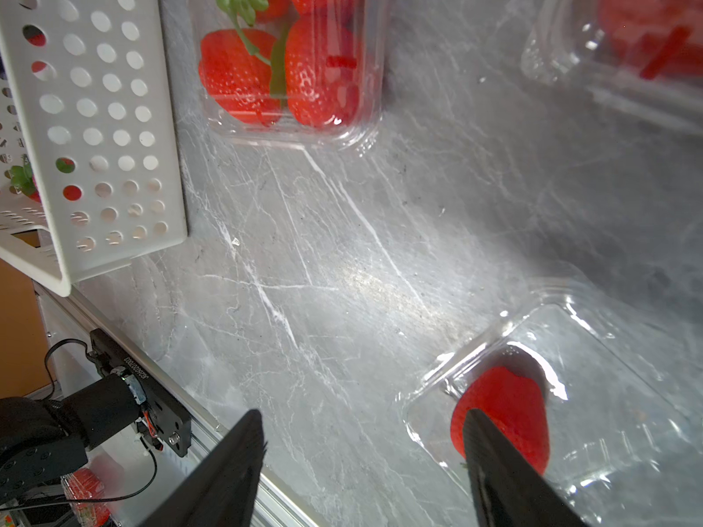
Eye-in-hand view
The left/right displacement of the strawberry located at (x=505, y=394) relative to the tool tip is 6.0cm right.
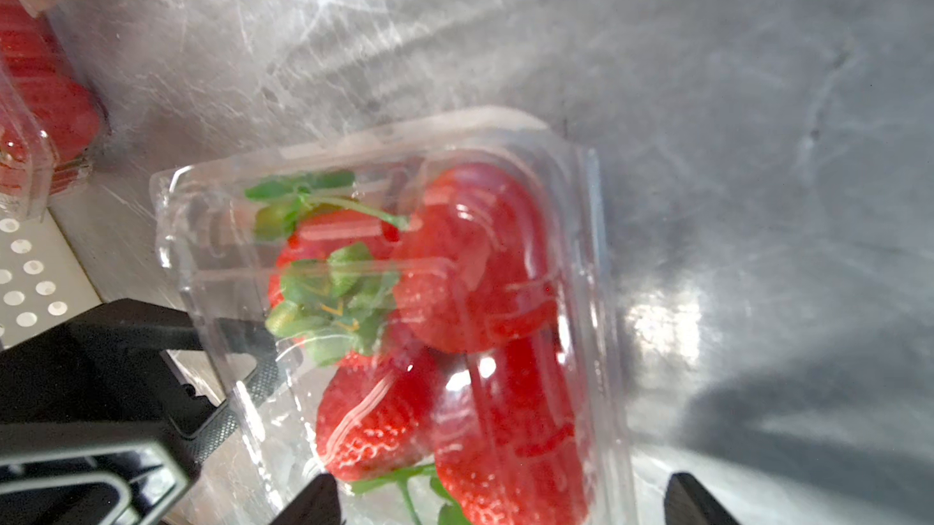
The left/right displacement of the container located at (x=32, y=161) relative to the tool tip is 20.4cm left.
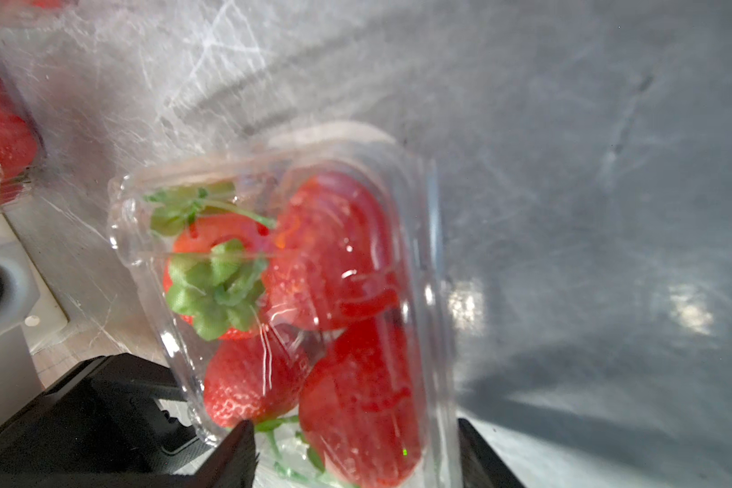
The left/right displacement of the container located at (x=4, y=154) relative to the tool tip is 19.6cm left.
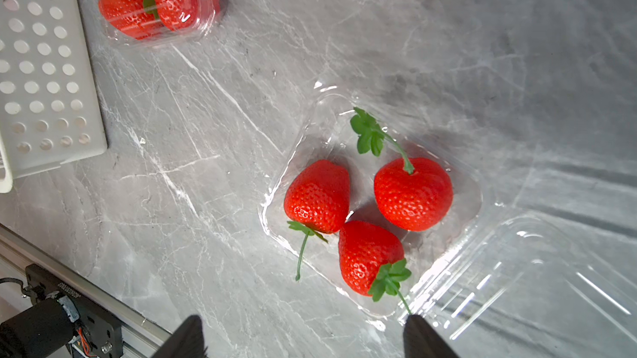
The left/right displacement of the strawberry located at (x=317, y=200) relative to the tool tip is 0.6cm right.
